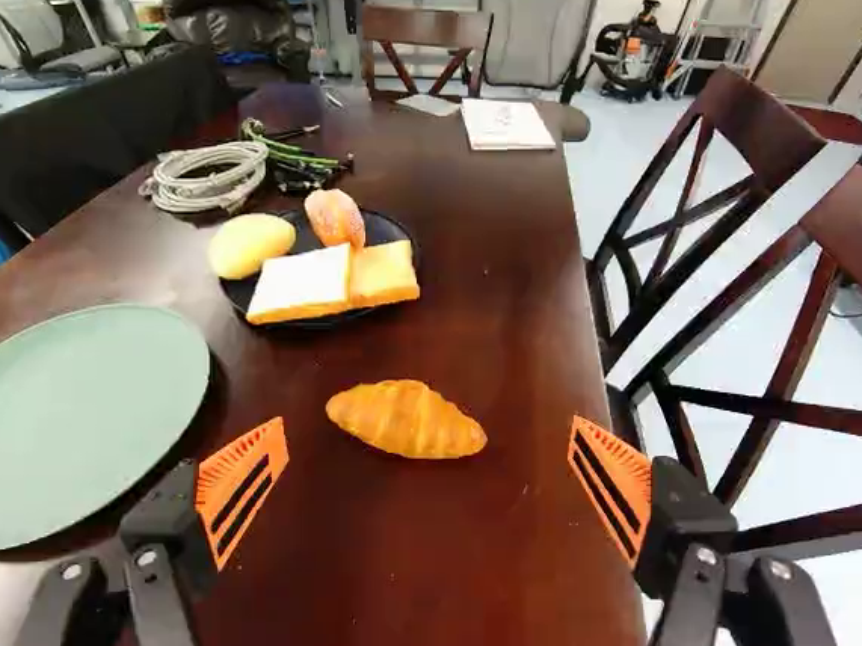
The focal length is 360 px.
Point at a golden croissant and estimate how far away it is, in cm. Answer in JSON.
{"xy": [405, 420], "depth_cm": 29.5}
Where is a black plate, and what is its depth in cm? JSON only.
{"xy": [317, 319], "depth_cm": 40.4}
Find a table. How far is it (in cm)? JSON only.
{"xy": [509, 325], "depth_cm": 41.6}
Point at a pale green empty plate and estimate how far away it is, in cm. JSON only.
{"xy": [67, 423], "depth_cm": 31.0}
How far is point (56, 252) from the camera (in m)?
0.48
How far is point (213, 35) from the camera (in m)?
2.06
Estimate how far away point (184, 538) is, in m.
0.11
